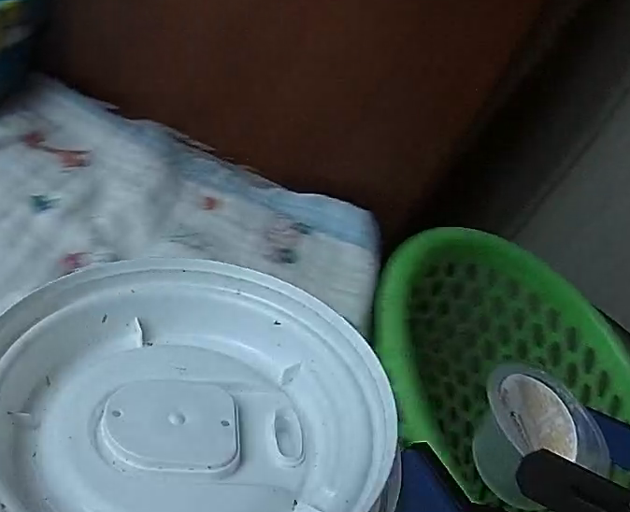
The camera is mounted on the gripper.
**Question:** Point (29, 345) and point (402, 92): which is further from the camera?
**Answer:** Point (402, 92).

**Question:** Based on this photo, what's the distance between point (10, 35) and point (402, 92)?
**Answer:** About 26.7 centimetres.

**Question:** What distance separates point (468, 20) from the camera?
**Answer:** About 33.3 centimetres.

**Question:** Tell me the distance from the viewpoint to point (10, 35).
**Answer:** About 33.1 centimetres.

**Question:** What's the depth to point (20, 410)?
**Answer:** About 10.4 centimetres.

